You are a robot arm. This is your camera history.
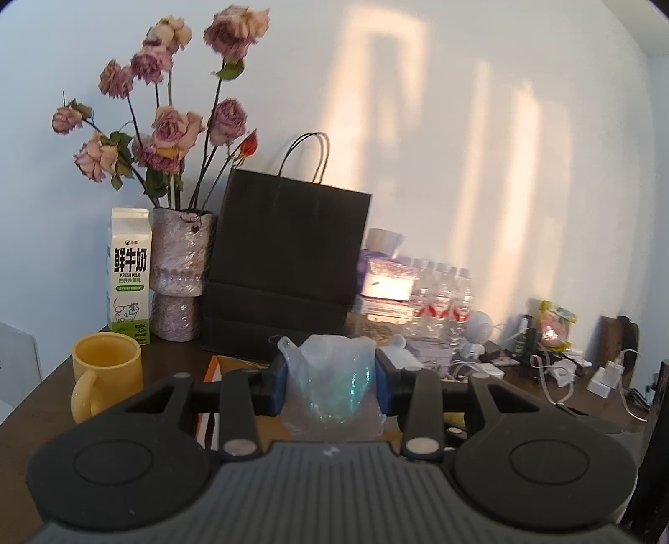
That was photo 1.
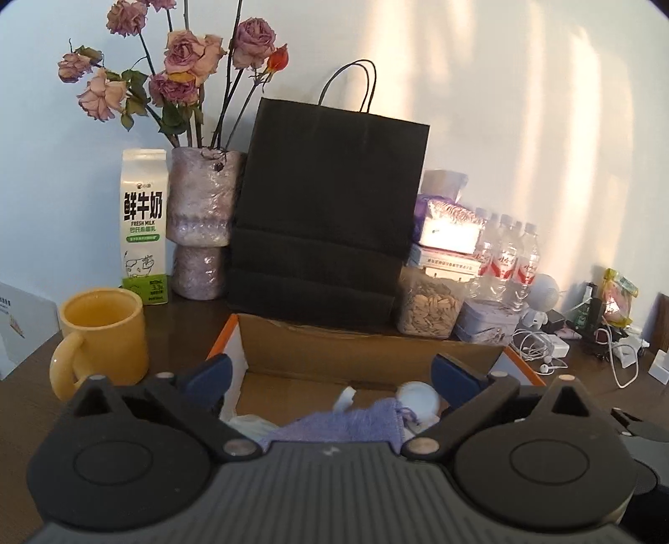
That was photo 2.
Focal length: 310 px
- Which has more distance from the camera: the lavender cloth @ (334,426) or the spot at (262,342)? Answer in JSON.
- {"answer": "spot at (262,342)"}
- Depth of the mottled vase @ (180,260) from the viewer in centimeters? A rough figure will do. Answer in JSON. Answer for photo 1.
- {"answer_cm": 49}
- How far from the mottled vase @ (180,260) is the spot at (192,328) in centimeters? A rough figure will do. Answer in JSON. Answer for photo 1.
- {"answer_cm": 14}
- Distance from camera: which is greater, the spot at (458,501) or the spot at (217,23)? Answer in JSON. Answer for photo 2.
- {"answer": "spot at (217,23)"}
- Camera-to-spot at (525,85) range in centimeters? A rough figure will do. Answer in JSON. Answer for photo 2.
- {"answer_cm": 47}
